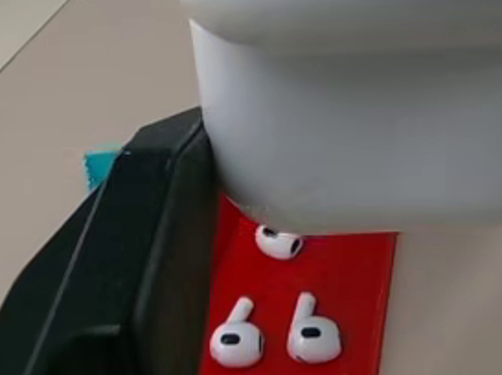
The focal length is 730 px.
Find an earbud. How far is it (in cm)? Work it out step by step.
Location: (313, 340)
Edges: (291, 328), (337, 328)
Span in the image = 337 - 291 = 46 px
Actual span ≈ 1.5 cm
Depth = focal length × actual span / span in the image = 730 × 1.5 / 46 = 23.8 cm
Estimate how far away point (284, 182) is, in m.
0.087
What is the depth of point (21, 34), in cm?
61.3
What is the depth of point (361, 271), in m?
0.267
